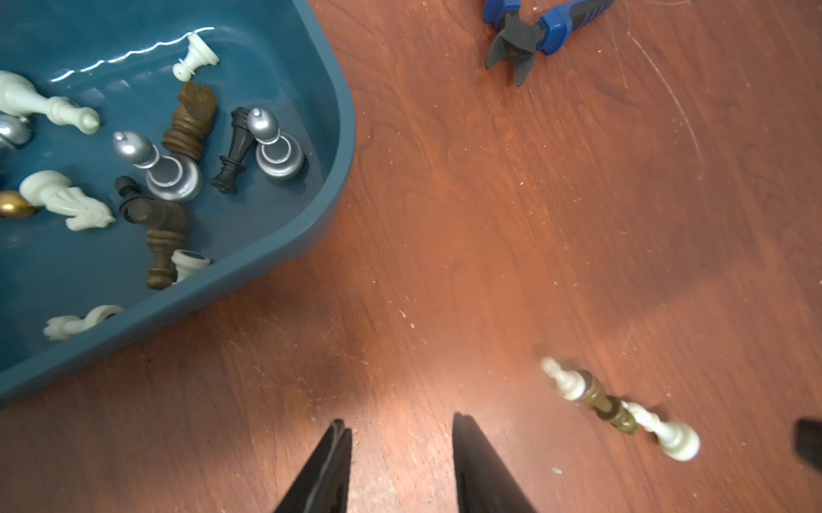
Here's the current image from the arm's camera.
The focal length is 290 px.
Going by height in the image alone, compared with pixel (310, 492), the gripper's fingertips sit higher.
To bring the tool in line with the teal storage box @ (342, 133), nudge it left.
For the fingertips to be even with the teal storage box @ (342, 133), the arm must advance 2 in.
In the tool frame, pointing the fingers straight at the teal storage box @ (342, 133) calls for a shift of 1 in left and 3 in up.
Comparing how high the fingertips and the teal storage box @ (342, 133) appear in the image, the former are lower.
